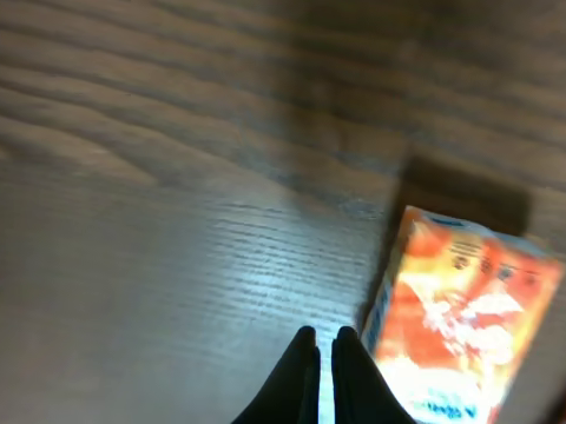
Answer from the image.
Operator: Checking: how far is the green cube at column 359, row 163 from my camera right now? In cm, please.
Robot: I can't see the green cube here.
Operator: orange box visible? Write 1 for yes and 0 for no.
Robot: 1
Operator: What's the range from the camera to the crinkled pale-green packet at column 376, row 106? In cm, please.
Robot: This photo doesn't show any crinkled pale-green packet.
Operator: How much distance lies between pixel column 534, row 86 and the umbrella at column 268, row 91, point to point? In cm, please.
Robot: I can't see the umbrella here.
